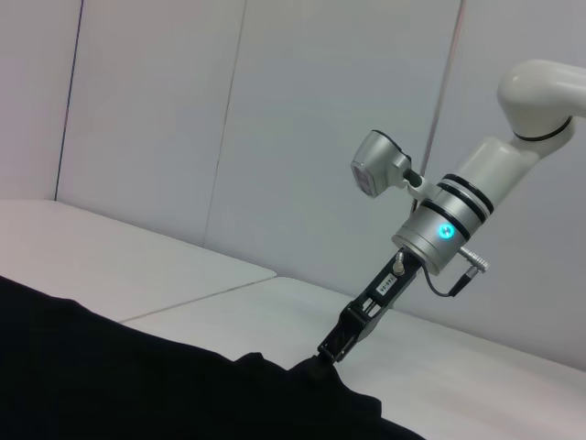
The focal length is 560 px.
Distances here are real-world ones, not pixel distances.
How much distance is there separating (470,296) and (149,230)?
0.599 metres

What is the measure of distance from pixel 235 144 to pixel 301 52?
194 mm

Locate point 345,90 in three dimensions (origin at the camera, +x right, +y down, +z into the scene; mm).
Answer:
(94, -215, 899)

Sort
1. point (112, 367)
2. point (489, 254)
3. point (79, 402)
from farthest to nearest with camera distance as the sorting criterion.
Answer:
point (489, 254) > point (112, 367) > point (79, 402)

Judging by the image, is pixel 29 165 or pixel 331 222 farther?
pixel 29 165

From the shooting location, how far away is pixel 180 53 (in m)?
1.024

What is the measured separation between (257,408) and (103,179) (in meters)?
0.777

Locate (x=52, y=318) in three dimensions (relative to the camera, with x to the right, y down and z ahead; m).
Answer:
(-0.234, 0.095, 0.563)

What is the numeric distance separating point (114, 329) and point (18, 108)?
0.664 meters

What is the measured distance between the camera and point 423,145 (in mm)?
853

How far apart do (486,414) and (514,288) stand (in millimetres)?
294

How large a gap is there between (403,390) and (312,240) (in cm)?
39.9

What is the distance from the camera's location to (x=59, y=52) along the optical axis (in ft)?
3.577

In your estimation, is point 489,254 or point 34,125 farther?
point 34,125

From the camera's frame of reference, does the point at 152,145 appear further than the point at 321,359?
Yes

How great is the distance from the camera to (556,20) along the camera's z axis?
2.513ft

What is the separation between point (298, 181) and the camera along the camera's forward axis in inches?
37.25

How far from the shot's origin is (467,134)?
823mm

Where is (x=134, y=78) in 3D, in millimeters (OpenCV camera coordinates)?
(-291, -277, 1069)

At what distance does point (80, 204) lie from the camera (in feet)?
3.761

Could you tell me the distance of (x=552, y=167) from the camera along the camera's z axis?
2.547 ft

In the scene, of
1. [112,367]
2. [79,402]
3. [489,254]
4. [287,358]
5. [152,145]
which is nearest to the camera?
[79,402]

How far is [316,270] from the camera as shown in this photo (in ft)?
3.096
